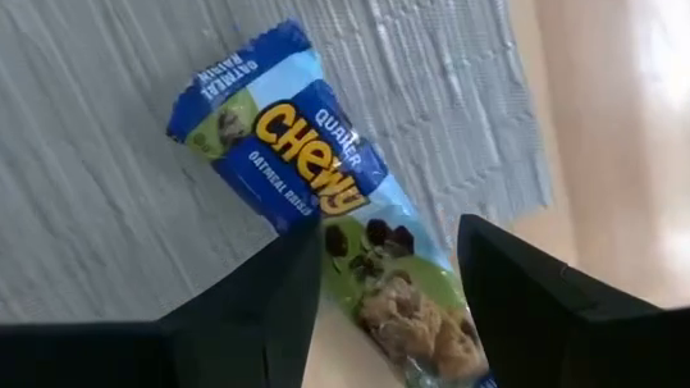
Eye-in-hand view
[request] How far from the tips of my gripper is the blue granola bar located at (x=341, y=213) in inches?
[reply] It measures 0.6in.
